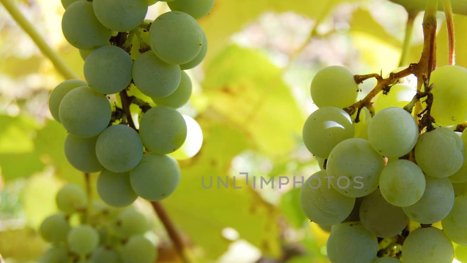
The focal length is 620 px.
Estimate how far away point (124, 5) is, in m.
0.180
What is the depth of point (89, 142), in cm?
20.5
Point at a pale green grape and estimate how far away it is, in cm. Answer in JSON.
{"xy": [354, 168], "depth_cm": 17.5}
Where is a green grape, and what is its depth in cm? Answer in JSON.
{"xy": [454, 94], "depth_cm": 17.9}
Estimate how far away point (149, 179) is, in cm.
20.4
